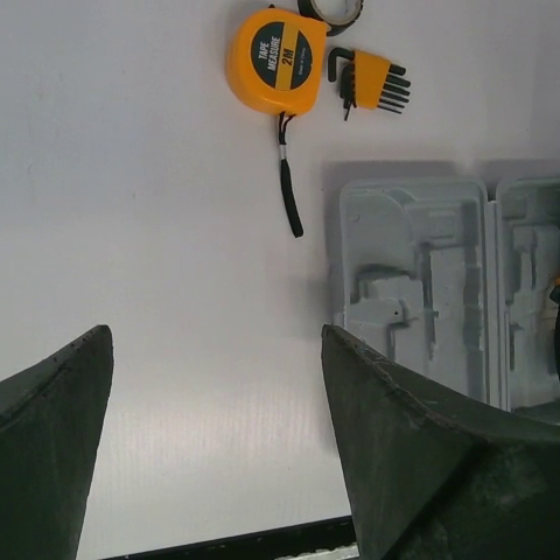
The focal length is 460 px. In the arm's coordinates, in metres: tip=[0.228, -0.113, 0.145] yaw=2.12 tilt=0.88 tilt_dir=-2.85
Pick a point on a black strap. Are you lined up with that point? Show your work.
Black strap: pixel (340, 23)
Going straight down, the gripper lands at: (154, 304)
Error right in the picture: about 0.120 m
Error up in the picture: about 0.180 m
Picture right, in the arm's axes = (cos(yaw), sin(yaw)) = (cos(2.12), sin(2.12)) = (-0.522, 0.853)
Picture up, in the arm's axes = (-sin(yaw), cos(yaw)) = (-0.853, -0.522)
Move = error right * picture right + error up * picture up = 0.120 * (-0.522, 0.853) + 0.180 * (-0.853, -0.522) = (-0.216, 0.008) m
Target = tip + move = (0.228, -0.113) + (-0.216, 0.008) = (0.012, -0.105) m
Distance to move = sqrt((-0.216)^2 + 0.008^2) = 0.216 m
Lined up (within 0.02 m)? 0.216 >= 0.02, so no
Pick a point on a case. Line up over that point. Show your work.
Case: pixel (446, 271)
Going straight down, the gripper lands at: (154, 304)
Error right in the picture: about 0.208 m
Error up in the picture: about 0.018 m
Picture right, in the arm's axes = (cos(yaw), sin(yaw)) = (cos(2.12), sin(2.12)) = (-0.522, 0.853)
Picture up, in the arm's axes = (-sin(yaw), cos(yaw)) = (-0.853, -0.522)
Move = error right * picture right + error up * picture up = 0.208 * (-0.522, 0.853) + 0.018 * (-0.853, -0.522) = (-0.124, 0.168) m
Target = tip + move = (0.228, -0.113) + (-0.124, 0.168) = (0.104, 0.055) m
Distance to move = sqrt((-0.124)^2 + 0.168^2) = 0.209 m
Lined up before the move (within 0.02 m)? 0.209 >= 0.02, so no
